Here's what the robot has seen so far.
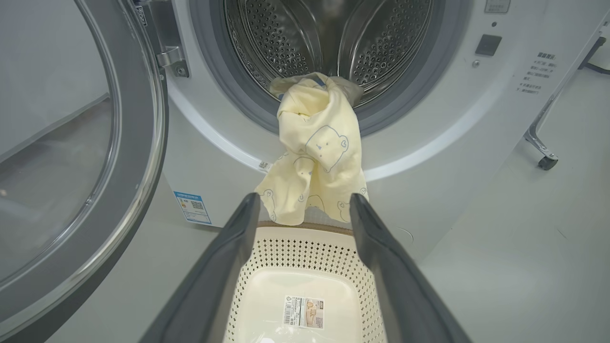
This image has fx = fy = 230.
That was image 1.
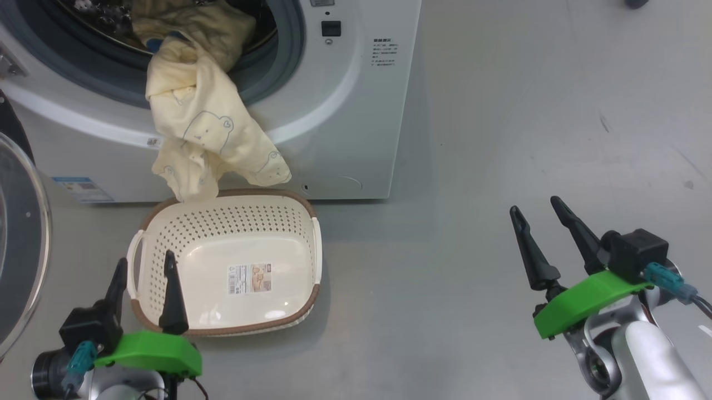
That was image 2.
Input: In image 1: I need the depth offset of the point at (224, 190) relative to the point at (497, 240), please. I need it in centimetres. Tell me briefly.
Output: Roughly -13.5 centimeters.
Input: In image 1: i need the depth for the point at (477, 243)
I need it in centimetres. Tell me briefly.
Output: 59.8 centimeters.
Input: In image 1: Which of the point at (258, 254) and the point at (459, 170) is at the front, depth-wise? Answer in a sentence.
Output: That's the point at (459, 170).
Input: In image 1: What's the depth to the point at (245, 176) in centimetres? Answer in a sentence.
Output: It's 43.5 centimeters away.
